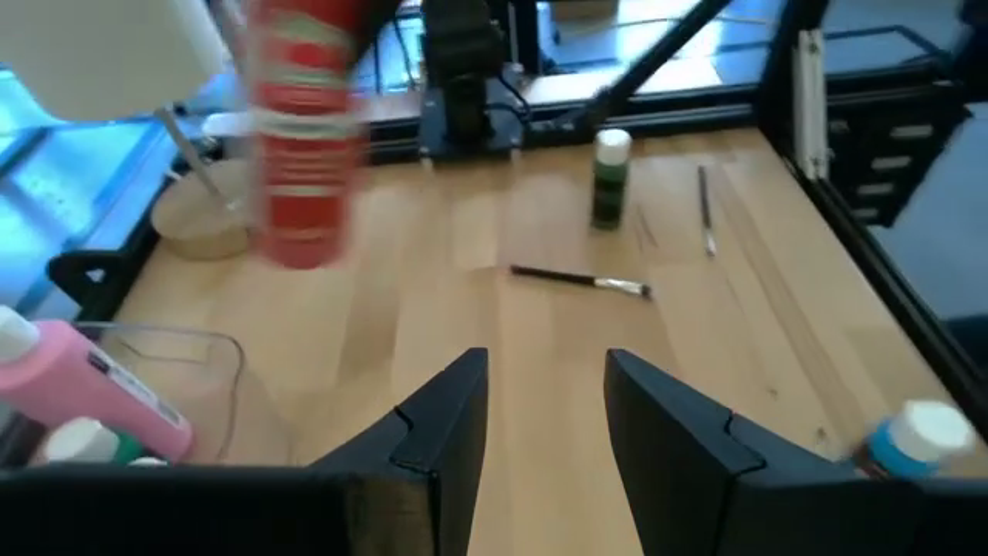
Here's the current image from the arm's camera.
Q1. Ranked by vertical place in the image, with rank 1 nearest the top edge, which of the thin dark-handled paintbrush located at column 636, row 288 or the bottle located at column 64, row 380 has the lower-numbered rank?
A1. The thin dark-handled paintbrush.

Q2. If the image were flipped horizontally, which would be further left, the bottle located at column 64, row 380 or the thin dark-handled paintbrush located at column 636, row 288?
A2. The thin dark-handled paintbrush.

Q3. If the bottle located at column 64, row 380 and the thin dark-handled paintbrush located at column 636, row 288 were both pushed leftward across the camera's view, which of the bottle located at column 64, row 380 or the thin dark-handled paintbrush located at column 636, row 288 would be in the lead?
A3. The bottle.

